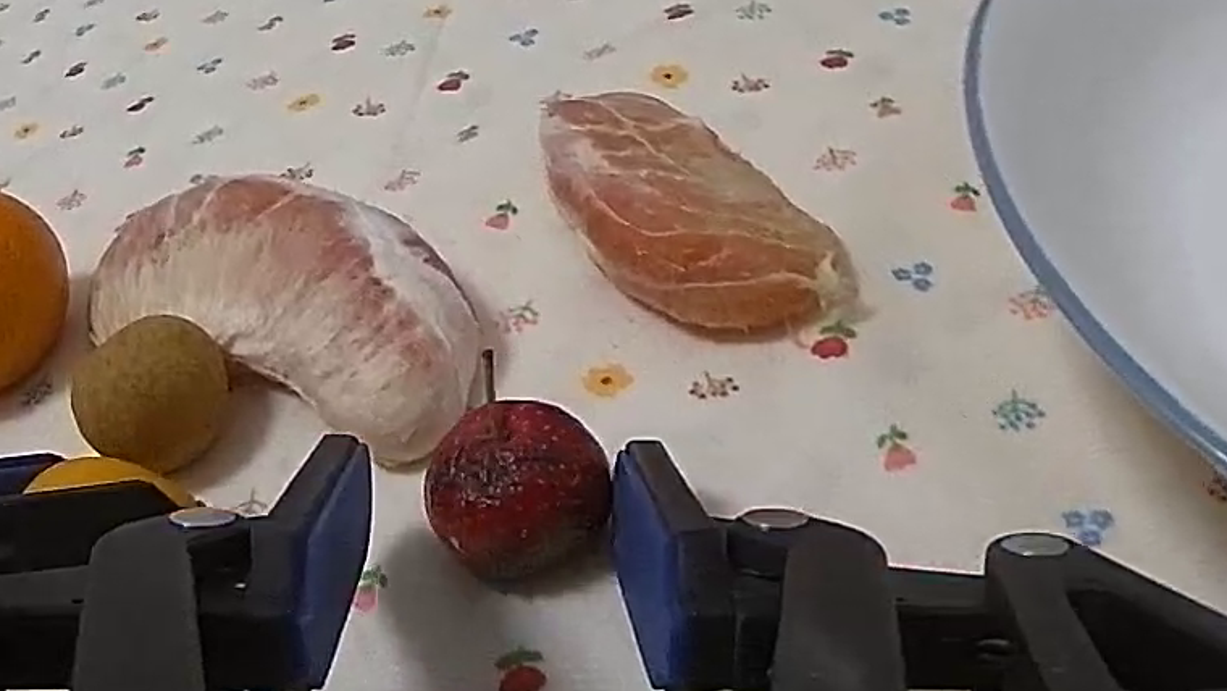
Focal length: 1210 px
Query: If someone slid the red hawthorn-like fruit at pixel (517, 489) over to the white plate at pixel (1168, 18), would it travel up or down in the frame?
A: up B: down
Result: A
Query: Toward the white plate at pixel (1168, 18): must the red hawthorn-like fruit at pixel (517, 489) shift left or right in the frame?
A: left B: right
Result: B
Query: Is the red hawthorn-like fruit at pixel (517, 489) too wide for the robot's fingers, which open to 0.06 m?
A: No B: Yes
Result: A
